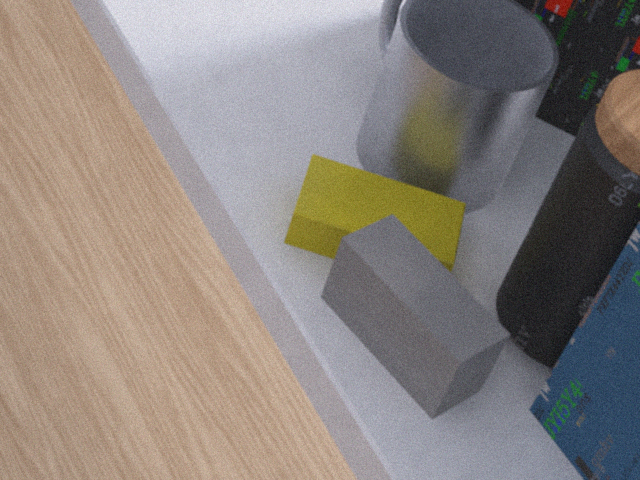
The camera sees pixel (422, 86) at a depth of sixty-six centimetres.
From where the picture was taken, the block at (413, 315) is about sixty centimetres away.
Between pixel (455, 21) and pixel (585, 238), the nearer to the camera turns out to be pixel (585, 238).
